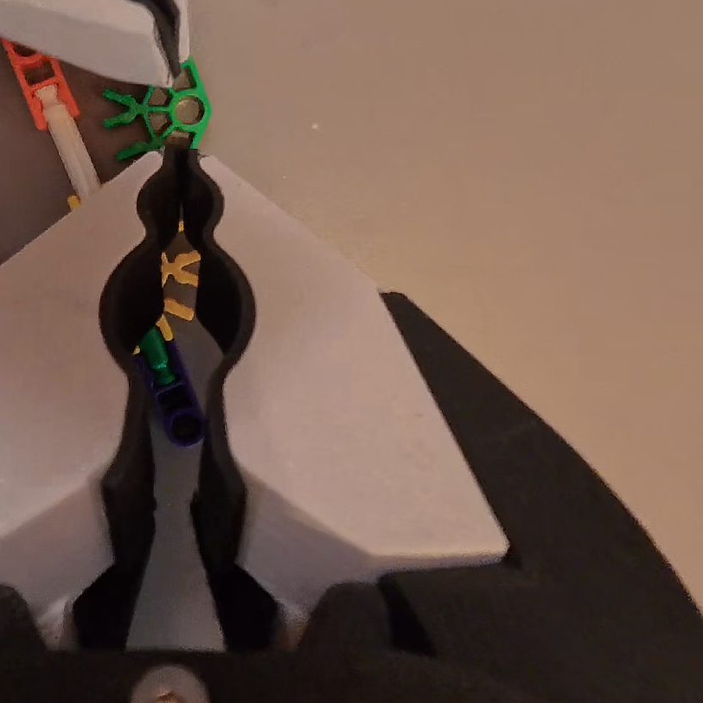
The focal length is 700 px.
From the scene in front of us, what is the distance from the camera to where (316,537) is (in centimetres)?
7.1

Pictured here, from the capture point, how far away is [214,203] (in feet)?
0.365

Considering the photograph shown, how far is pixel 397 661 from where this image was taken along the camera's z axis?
5.9 cm

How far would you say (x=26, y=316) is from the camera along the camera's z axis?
0.083m

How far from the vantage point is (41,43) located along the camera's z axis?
9.6 centimetres

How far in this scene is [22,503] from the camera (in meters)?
0.065
